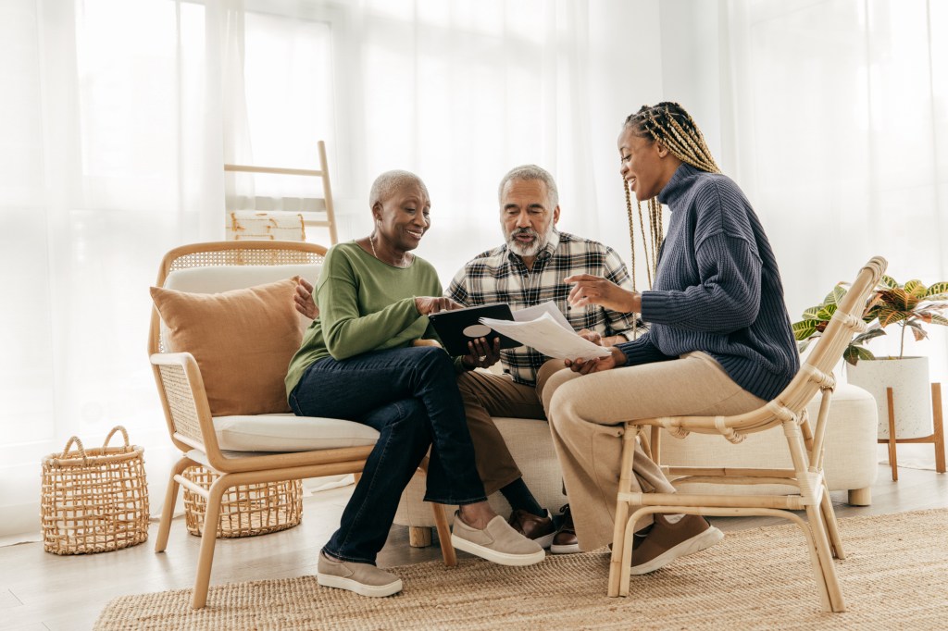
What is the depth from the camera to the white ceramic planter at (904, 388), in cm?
300.8
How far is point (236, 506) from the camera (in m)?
2.547
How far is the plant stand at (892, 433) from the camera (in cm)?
302.0
